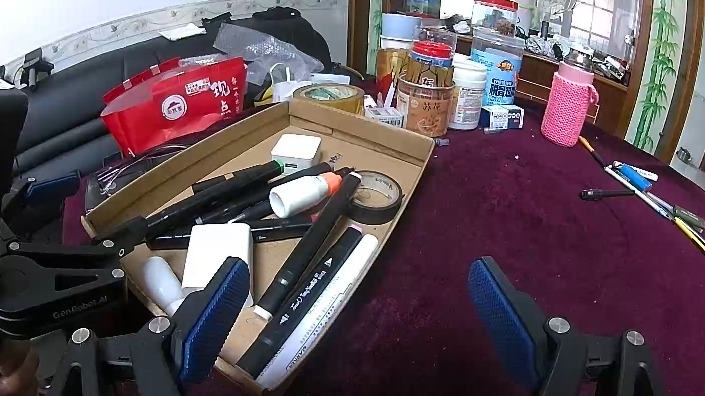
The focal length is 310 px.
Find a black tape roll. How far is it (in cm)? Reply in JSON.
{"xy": [377, 200], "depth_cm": 28.6}
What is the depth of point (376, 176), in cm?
30.1
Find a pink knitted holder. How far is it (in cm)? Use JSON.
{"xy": [569, 98], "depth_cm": 41.6}
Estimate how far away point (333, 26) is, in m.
1.79
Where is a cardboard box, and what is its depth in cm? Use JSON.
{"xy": [355, 141], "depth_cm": 38.5}
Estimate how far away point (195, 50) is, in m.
1.03
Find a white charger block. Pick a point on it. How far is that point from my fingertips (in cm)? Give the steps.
Where the fingertips would meet: at (358, 264), depth ~ 12.9 cm
White charger block: at (296, 150), depth ~ 31.2 cm
Ahead = object depth - fingertip depth = 31.2 - 12.9 = 18.3 cm
Right of the fingertips ~ -6.2 cm
Down from the fingertips ~ -6.6 cm
Straight-line distance = sqrt(ahead**2 + right**2 + down**2) = sqrt(18.3**2 + (-6.2)**2 + (-6.6)**2) = 20.4 cm
